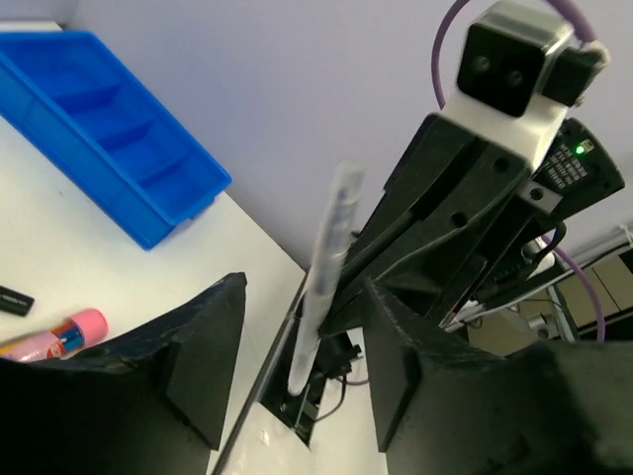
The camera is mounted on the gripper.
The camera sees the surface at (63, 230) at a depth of 20.6 inches.
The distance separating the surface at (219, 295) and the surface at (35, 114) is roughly 22.7 inches.
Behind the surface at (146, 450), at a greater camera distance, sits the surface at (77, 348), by 14.2 inches.
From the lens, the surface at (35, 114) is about 20.8 inches away.
